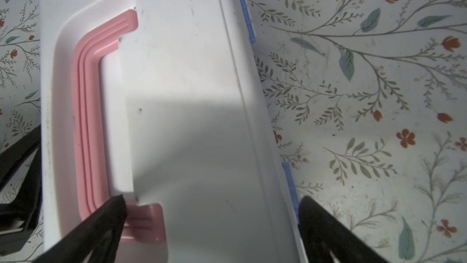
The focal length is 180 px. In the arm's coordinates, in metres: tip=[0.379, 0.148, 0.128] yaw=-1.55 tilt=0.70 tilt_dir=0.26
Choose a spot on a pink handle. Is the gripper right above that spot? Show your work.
Pink handle: at (87, 115)
Spot straight below the gripper: (210, 206)
Offset right in the picture ≈ -0.079 m
Offset up in the picture ≈ 0.048 m
Picture right, in the arm's axes = (cos(yaw), sin(yaw)) = (cos(-1.55), sin(-1.55)) = (0.021, -1.000)
Picture up, in the arm's axes = (-sin(yaw), cos(yaw)) = (1.000, 0.021)
Move = offset right * picture right + offset up * picture up = -0.079 * (0.021, -1.000) + 0.048 * (1.000, 0.021) = (0.046, 0.080) m
Goal = tip + move = (0.379, 0.148) + (0.046, 0.080) = (0.425, 0.228) m
Length of the move = sqrt(0.046^2 + 0.080^2) = 0.092 m
Lined up (within 0.02 m)? 0.092 >= 0.02, so no
